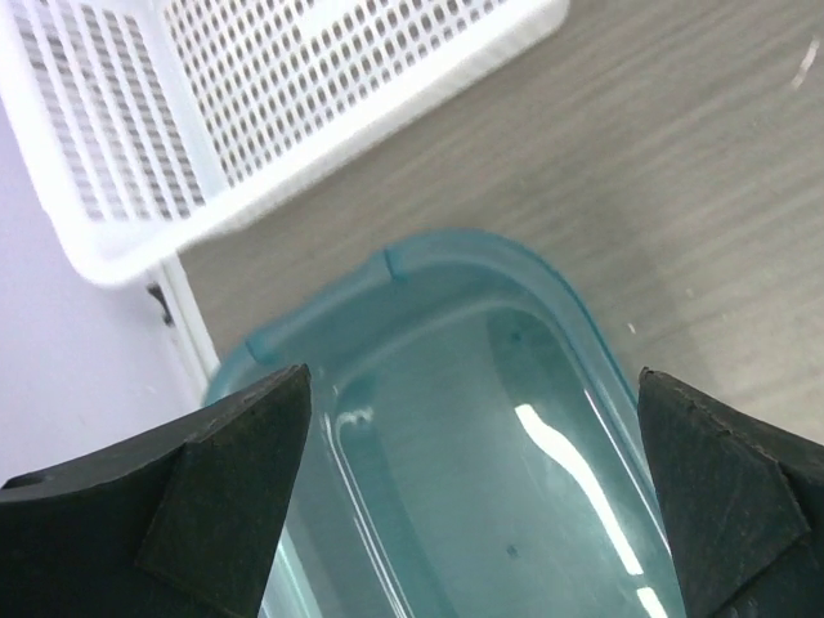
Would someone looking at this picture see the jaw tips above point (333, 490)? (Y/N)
Y.

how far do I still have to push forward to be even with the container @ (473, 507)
Approximately 5.1 centimeters.

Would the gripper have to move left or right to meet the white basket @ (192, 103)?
Pretty sure it's left.

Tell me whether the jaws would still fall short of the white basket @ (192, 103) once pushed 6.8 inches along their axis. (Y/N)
Y

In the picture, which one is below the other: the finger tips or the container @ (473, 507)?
In the picture, the container @ (473, 507) is below the finger tips.

